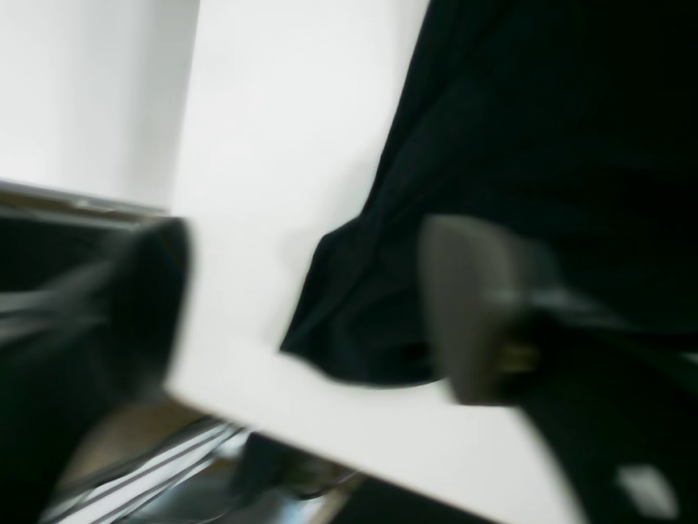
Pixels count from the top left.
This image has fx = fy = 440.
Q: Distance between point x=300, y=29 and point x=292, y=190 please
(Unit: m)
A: 0.104 m
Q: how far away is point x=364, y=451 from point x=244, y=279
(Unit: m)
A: 0.132 m
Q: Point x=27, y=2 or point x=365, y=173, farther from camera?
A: point x=27, y=2
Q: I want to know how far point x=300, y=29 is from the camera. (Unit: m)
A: 0.284 m
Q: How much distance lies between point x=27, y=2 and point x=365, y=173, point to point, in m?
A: 0.409 m
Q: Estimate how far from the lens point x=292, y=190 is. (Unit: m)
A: 0.280 m
